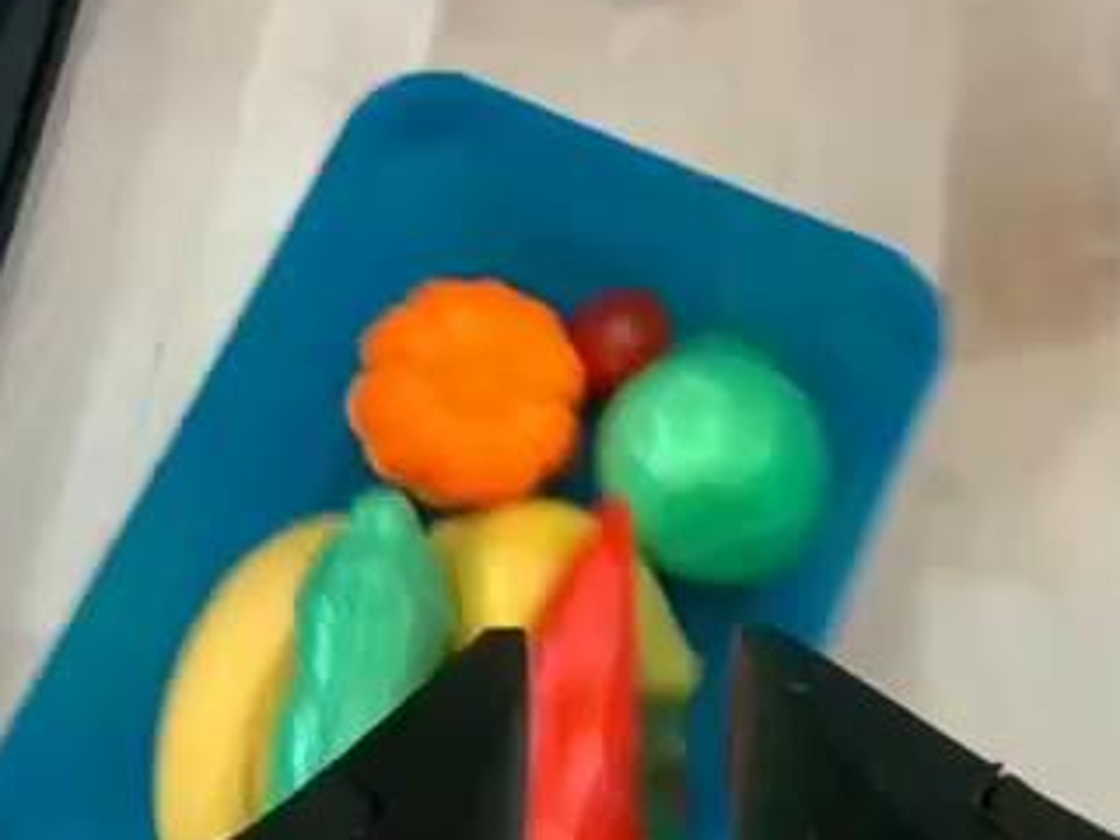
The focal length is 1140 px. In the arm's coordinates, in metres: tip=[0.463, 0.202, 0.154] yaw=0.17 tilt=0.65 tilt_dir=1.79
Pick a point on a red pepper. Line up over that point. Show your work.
Red pepper: at (589, 764)
Going straight down, the gripper lands at: (612, 745)
Gap right in the picture ≈ -0.004 m
Gap up in the picture ≈ -0.003 m
Picture right, in the arm's axes = (cos(yaw), sin(yaw)) = (cos(0.17), sin(0.17)) = (0.986, 0.169)
Picture up, in the arm's axes = (-sin(yaw), cos(yaw)) = (-0.169, 0.986)
Move = gap right × picture right + gap up × picture up = -0.004 × (0.986, 0.169) + (-0.003) × (-0.169, 0.986) = (-0.003, -0.004) m
Target = tip + move = (0.463, 0.202) + (-0.003, -0.004) = (0.460, 0.198) m
Length of the move = √((-0.003)² + (-0.004)²) = 0.005 m
Lined up before moving (within 0.02 m)? 0.005 < 0.02, so yes
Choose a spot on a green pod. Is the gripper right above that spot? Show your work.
Green pod: at (351, 628)
Going straight down, the gripper lands at: (612, 745)
Gap right in the picture ≈ -0.047 m
Gap up in the picture ≈ 0.022 m
Picture right, in the arm's axes = (cos(yaw), sin(yaw)) = (cos(0.17), sin(0.17)) = (0.986, 0.169)
Picture up, in the arm's axes = (-sin(yaw), cos(yaw)) = (-0.169, 0.986)
Move = gap right × picture right + gap up × picture up = -0.047 × (0.986, 0.169) + 0.022 × (-0.169, 0.986) = (-0.050, 0.014) m
Target = tip + move = (0.463, 0.202) + (-0.050, 0.014) = (0.413, 0.216) m
Length of the move = √((-0.050)² + 0.014²) = 0.052 m
Lined up (within 0.02 m)? 0.052 ≥ 0.02, so no
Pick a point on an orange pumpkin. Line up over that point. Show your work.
Orange pumpkin: at (467, 390)
Going straight down, the gripper lands at: (612, 745)
Gap right in the picture ≈ -0.027 m
Gap up in the picture ≈ 0.074 m
Picture right, in the arm's axes = (cos(yaw), sin(yaw)) = (cos(0.17), sin(0.17)) = (0.986, 0.169)
Picture up, in the arm's axes = (-sin(yaw), cos(yaw)) = (-0.169, 0.986)
Move = gap right × picture right + gap up × picture up = -0.027 × (0.986, 0.169) + 0.074 × (-0.169, 0.986) = (-0.039, 0.068) m
Target = tip + move = (0.463, 0.202) + (-0.039, 0.068) = (0.424, 0.270) m
Length of the move = √((-0.039)² + 0.068²) = 0.078 m
Lined up before moving (within 0.02 m)? 0.078 ≥ 0.02, so no
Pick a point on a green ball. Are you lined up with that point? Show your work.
Green ball: at (719, 460)
Going straight down, the gripper lands at: (612, 745)
Gap right in the picture ≈ 0.024 m
Gap up in the picture ≈ 0.056 m
Picture right, in the arm's axes = (cos(yaw), sin(yaw)) = (cos(0.17), sin(0.17)) = (0.986, 0.169)
Picture up, in the arm's axes = (-sin(yaw), cos(yaw)) = (-0.169, 0.986)
Move = gap right × picture right + gap up × picture up = 0.024 × (0.986, 0.169) + 0.056 × (-0.169, 0.986) = (0.014, 0.059) m
Target = tip + move = (0.463, 0.202) + (0.014, 0.059) = (0.477, 0.261) m
Length of the move = √(0.014² + 0.059²) = 0.061 m
Lined up (within 0.02 m)? 0.061 ≥ 0.02, so no
